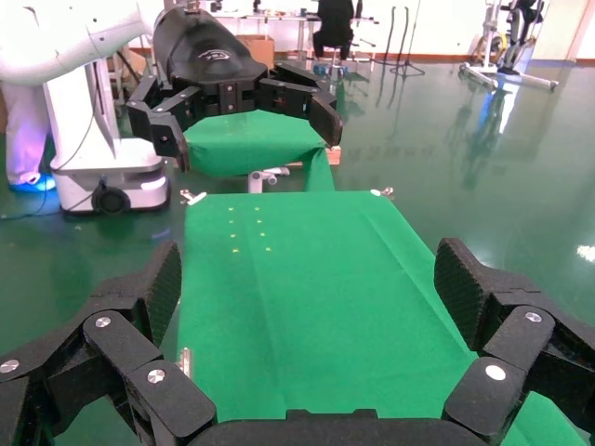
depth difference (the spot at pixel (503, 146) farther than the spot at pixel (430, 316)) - 2.31 m.
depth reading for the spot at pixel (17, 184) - 2.14 m.
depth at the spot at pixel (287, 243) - 0.94 m.
